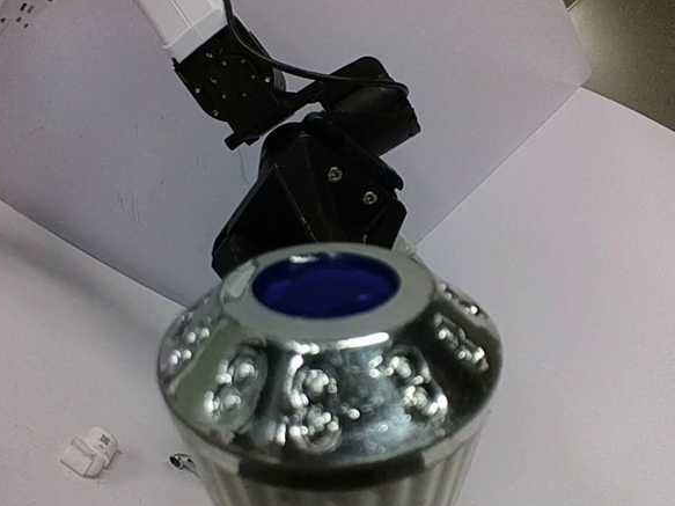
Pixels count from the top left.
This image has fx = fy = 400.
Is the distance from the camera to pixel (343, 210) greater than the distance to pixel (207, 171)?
No.
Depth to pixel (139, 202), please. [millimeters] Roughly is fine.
605
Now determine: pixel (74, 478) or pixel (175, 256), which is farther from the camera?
pixel (175, 256)
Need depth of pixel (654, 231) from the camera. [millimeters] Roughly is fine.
512
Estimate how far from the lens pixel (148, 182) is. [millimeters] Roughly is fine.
592
